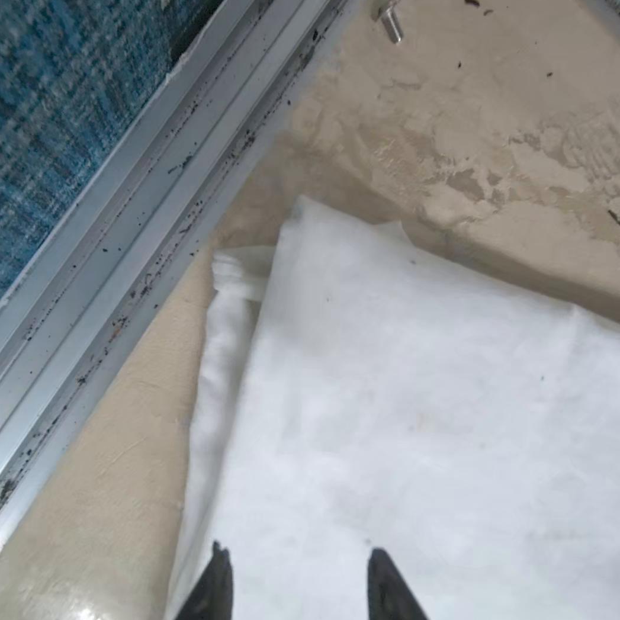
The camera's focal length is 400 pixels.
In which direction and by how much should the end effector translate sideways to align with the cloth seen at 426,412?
53 millimetres right
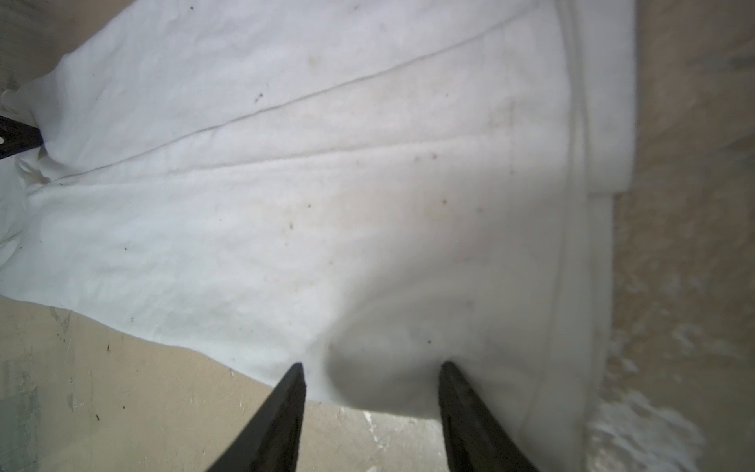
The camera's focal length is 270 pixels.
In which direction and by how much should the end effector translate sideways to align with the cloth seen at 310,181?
27 millimetres left
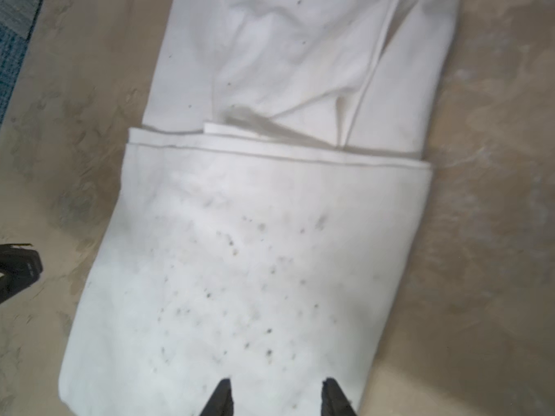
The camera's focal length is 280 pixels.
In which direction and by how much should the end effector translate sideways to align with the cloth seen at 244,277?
18 millimetres left
